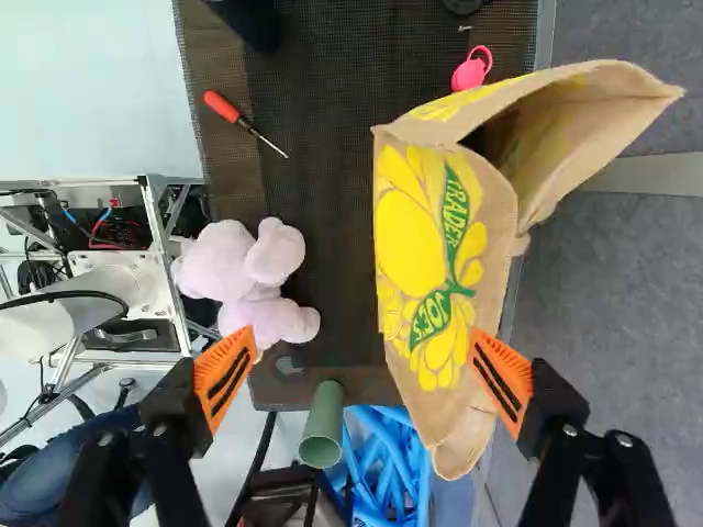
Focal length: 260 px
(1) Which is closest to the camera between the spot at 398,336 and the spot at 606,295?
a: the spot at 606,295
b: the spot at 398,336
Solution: a
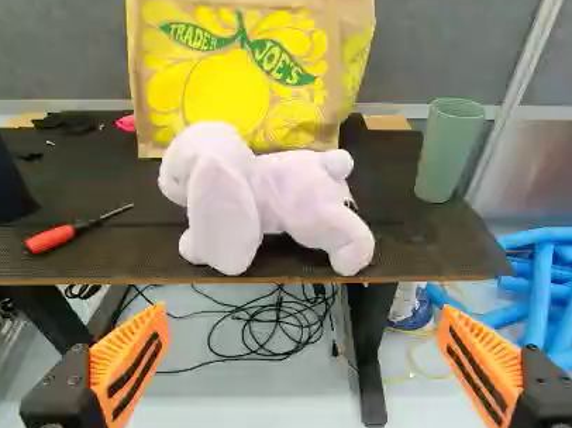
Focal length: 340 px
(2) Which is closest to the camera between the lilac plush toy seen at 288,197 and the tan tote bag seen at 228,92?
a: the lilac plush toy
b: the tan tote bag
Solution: a
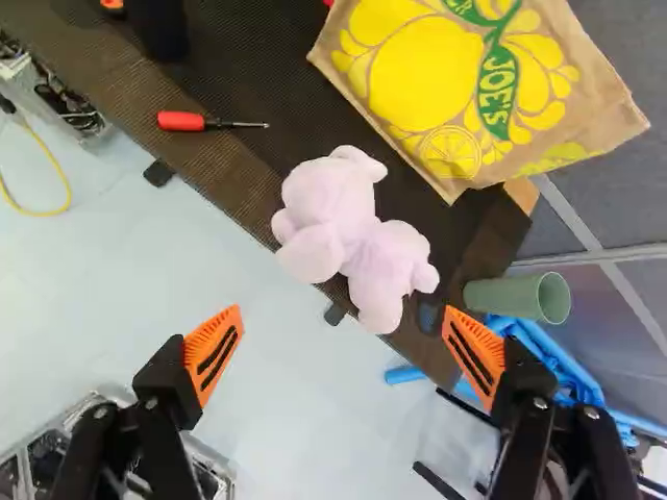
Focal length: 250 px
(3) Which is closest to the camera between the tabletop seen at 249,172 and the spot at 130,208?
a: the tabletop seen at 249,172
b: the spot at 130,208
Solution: a
